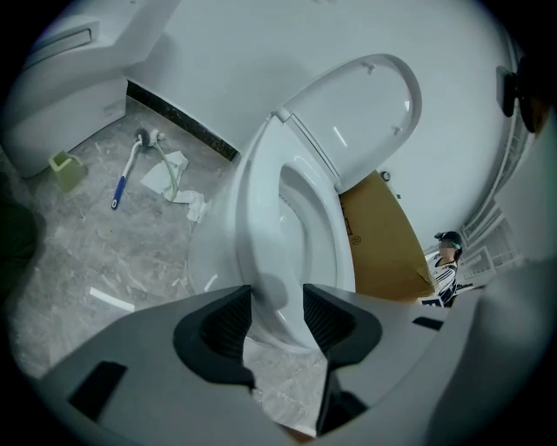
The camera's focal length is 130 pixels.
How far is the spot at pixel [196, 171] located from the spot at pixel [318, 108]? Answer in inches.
That's roughly 23.6 inches.
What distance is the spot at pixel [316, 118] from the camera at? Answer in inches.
Approximately 13.7 inches.
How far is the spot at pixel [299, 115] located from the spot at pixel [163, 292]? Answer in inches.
The distance is about 28.7 inches.
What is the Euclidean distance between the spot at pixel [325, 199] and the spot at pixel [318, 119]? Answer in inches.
Estimated: 10.5 inches.
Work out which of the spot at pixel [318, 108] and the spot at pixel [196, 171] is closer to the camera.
The spot at pixel [318, 108], by the look of it.
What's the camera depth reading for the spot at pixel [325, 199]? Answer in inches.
I'd estimate 15.1 inches.
